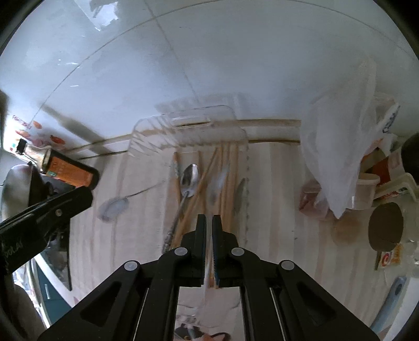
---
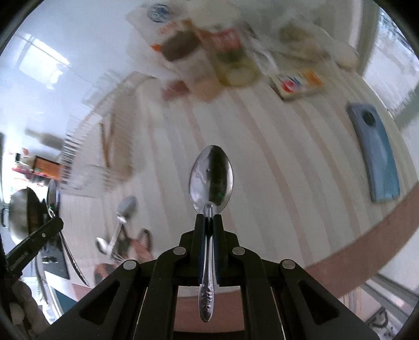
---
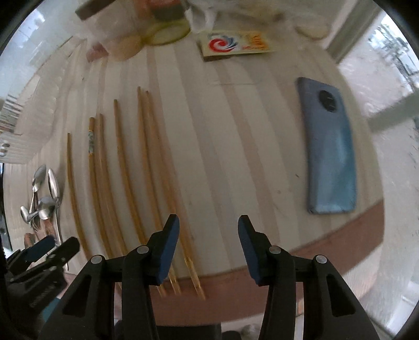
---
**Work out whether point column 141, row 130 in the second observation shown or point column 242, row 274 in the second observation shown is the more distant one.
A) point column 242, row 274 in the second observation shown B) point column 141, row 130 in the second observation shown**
B

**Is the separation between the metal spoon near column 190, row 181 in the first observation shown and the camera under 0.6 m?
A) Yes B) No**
A

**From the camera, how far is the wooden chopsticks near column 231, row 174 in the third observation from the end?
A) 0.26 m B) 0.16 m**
A

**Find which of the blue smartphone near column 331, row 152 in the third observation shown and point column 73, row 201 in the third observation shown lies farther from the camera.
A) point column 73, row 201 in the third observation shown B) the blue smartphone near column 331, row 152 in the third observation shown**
A

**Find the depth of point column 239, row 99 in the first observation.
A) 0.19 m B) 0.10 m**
A

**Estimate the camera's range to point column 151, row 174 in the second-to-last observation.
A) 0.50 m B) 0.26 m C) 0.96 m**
B

